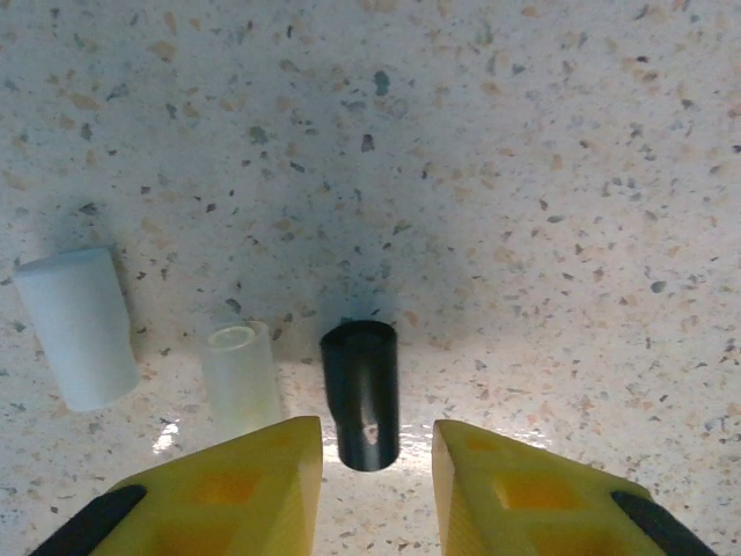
- What's the black cap's width?
- approximately 1.5 cm
- What size is the black cap along its longest edge?
- approximately 3.3 cm
